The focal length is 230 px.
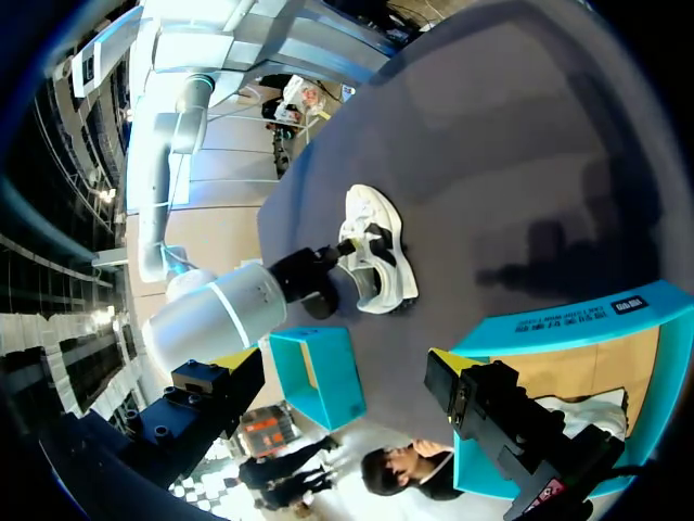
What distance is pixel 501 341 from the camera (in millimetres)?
221

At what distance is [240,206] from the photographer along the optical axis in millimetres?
2241

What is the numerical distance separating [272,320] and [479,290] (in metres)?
0.336

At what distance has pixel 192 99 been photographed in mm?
420

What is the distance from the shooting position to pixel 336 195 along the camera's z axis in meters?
0.637

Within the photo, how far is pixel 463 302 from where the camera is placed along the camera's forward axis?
1.231ft

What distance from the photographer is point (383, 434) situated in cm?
186.6

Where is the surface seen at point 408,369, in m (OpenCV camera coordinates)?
(0.150, 0.246, 0.491)

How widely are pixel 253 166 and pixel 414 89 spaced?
2559mm

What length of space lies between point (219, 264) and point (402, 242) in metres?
2.111

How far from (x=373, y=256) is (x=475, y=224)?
0.641 feet

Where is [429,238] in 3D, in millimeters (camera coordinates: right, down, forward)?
(164, -53, 422)

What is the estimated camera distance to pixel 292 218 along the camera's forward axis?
875mm

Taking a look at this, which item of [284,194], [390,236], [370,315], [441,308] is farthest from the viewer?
[284,194]

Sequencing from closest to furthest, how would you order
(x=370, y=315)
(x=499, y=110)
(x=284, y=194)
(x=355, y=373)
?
(x=499, y=110) → (x=370, y=315) → (x=355, y=373) → (x=284, y=194)

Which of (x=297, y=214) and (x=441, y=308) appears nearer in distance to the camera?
(x=441, y=308)

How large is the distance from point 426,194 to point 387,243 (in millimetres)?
126

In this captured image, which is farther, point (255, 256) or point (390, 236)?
point (255, 256)

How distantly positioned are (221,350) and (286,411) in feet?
15.208

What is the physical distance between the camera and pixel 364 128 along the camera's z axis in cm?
51.5

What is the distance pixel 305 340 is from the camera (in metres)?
0.586

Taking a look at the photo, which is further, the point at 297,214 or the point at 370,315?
the point at 297,214

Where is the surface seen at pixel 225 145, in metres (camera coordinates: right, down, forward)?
(-1.445, -1.441, 2.213)
